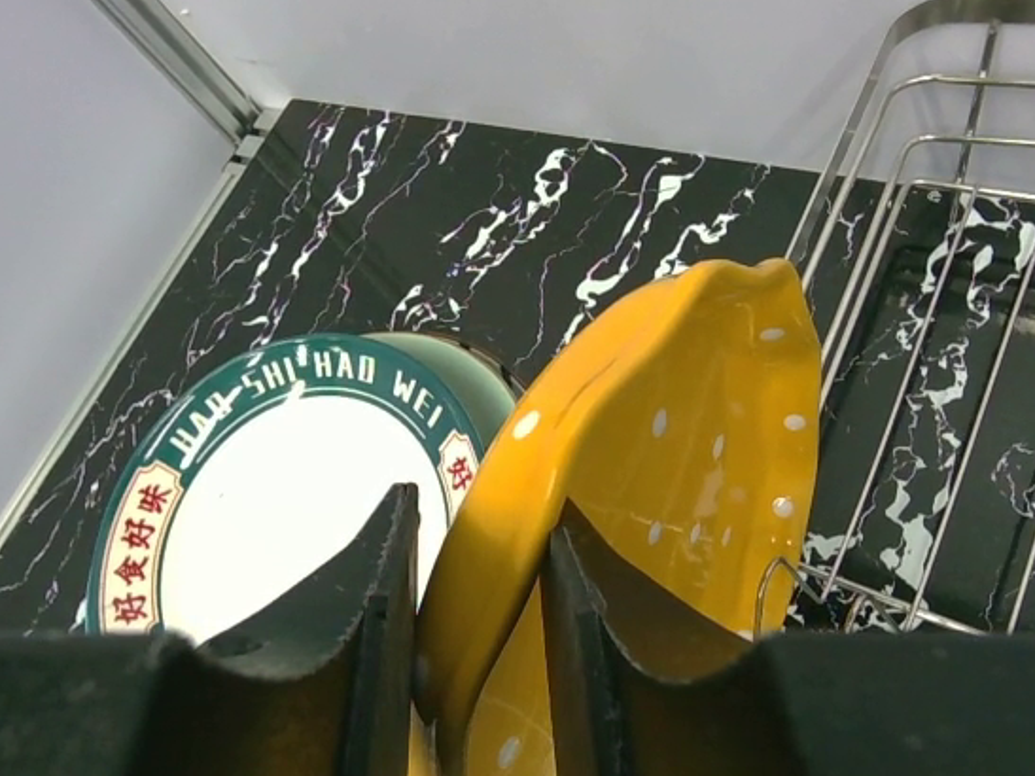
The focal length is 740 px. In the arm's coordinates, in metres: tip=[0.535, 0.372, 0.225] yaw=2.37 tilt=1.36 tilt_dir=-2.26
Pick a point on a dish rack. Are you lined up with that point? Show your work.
Dish rack: pixel (948, 294)
Going straight down, the gripper lands at: (671, 661)
Offset right in the picture ≈ 0.148 m
Offset up in the picture ≈ 0.153 m
Picture right, in the arm's axes = (cos(yaw), sin(yaw)) = (cos(2.37), sin(2.37)) = (-0.717, 0.697)
Picture up, in the arm's axes = (-sin(yaw), cos(yaw)) = (-0.697, -0.717)
Move = offset right * picture right + offset up * picture up = 0.148 * (-0.717, 0.697) + 0.153 * (-0.697, -0.717) = (-0.213, -0.007) m
Goal = tip + move = (0.535, 0.372) + (-0.213, -0.007) = (0.322, 0.365) m
Distance to move = sqrt((-0.213)^2 + (-0.007)^2) = 0.213 m
Lined up (within 0.02 m)? 0.213 >= 0.02, so no
